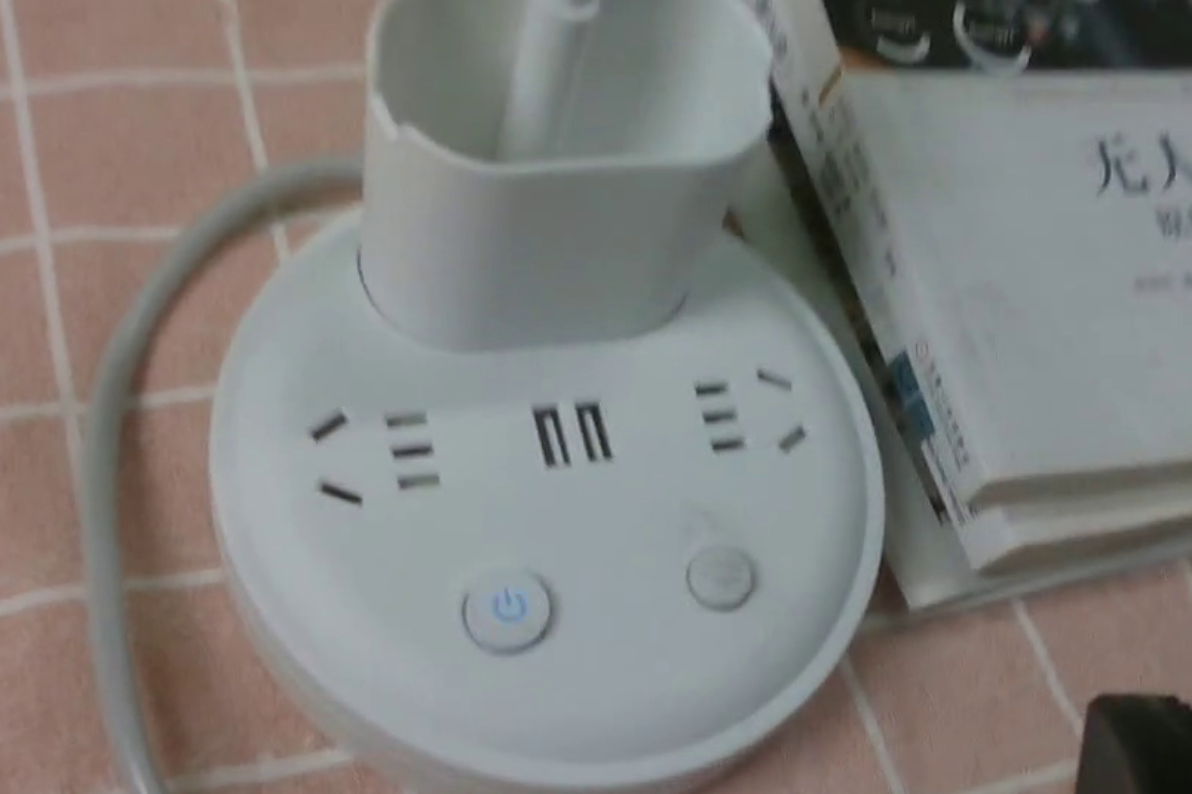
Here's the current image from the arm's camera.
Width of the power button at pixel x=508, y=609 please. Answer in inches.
0.6 in

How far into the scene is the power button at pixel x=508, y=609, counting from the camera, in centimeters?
24.4 cm

